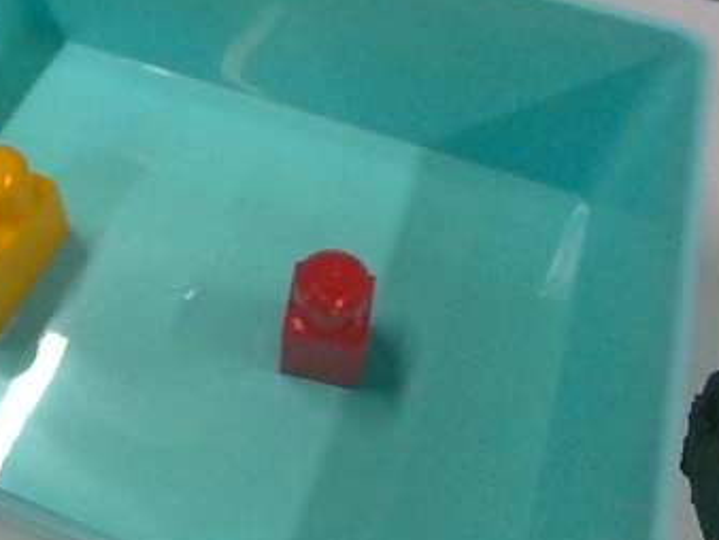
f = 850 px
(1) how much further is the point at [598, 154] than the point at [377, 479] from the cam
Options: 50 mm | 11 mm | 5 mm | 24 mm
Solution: 50 mm
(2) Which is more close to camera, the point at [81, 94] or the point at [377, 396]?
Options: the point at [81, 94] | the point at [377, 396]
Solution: the point at [377, 396]
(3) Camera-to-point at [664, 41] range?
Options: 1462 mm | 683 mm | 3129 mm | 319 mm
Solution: 319 mm
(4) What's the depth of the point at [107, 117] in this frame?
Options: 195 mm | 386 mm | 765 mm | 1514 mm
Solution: 386 mm
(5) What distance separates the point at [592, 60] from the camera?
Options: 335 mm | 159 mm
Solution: 335 mm
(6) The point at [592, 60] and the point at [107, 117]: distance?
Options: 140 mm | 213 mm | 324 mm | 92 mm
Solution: 213 mm
